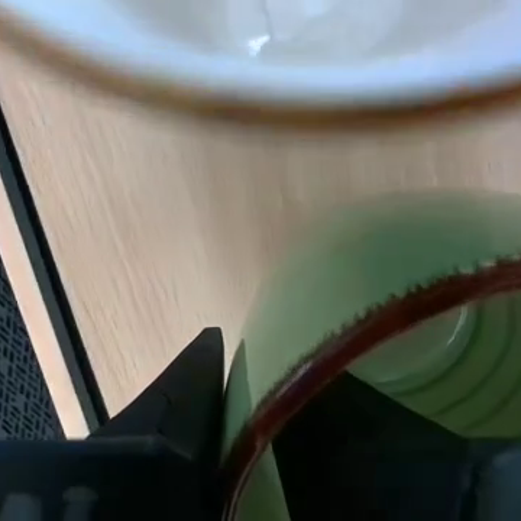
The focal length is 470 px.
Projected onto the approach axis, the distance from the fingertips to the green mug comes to 0.022 m.
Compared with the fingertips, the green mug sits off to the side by 0.070 m to the right.
